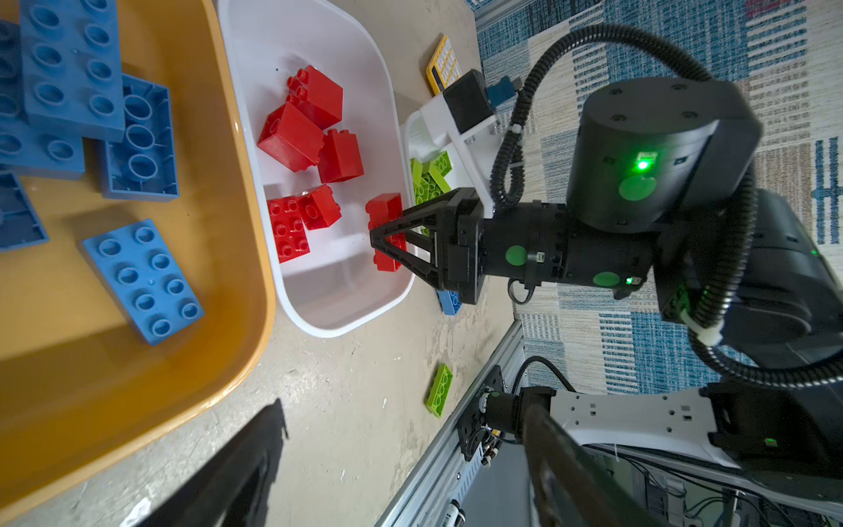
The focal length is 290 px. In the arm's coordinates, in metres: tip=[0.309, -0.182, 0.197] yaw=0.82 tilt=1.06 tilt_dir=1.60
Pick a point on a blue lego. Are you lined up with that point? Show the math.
Blue lego: pixel (133, 260)
Spot straight below the gripper: (236, 379)
Offset right in the image ~ -0.045 m
Offset up in the image ~ 0.062 m
Image right, in the arm's axes = (cos(yaw), sin(yaw)) = (cos(0.82), sin(0.82)) = (0.682, 0.731)
Image up, in the arm's axes = (-sin(yaw), cos(yaw)) = (-0.731, 0.682)
Move = offset right * image right + offset up * image up = -0.045 * (0.682, 0.731) + 0.062 * (-0.731, 0.682) = (-0.076, 0.009) m
Target = tip + move = (0.309, -0.182) + (-0.076, 0.009) = (0.233, -0.173) m
Length of the move = sqrt((-0.076)**2 + 0.009**2) = 0.077 m
Lined up (within 0.02 m)? 0.077 >= 0.02, so no
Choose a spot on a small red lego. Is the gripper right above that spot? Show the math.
Small red lego: pixel (291, 136)
Spot straight below the gripper: (236, 379)
Offset right in the image ~ 0.035 m
Offset up in the image ~ 0.166 m
Image right, in the arm's axes = (cos(yaw), sin(yaw)) = (cos(0.82), sin(0.82)) = (0.682, 0.731)
Image up, in the arm's axes = (-sin(yaw), cos(yaw)) = (-0.731, 0.682)
Move = offset right * image right + offset up * image up = 0.035 * (0.682, 0.731) + 0.166 * (-0.731, 0.682) = (-0.097, 0.139) m
Target = tip + move = (0.309, -0.182) + (-0.097, 0.139) = (0.212, -0.043) m
Length of the move = sqrt((-0.097)**2 + 0.139**2) = 0.169 m
Lined up (within 0.02 m)? 0.169 >= 0.02, so no
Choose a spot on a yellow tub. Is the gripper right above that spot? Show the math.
Yellow tub: pixel (95, 392)
Spot straight below the gripper: (236, 379)
Offset right in the image ~ -0.049 m
Offset up in the image ~ -0.006 m
Image right, in the arm's axes = (cos(yaw), sin(yaw)) = (cos(0.82), sin(0.82)) = (0.682, 0.731)
Image up, in the arm's axes = (-sin(yaw), cos(yaw)) = (-0.731, 0.682)
Move = offset right * image right + offset up * image up = -0.049 * (0.682, 0.731) + (-0.006) * (-0.731, 0.682) = (-0.029, -0.040) m
Target = tip + move = (0.309, -0.182) + (-0.029, -0.040) = (0.280, -0.222) m
Length of the move = sqrt((-0.029)**2 + (-0.040)**2) = 0.049 m
Lined up (within 0.02 m)? 0.049 >= 0.02, so no
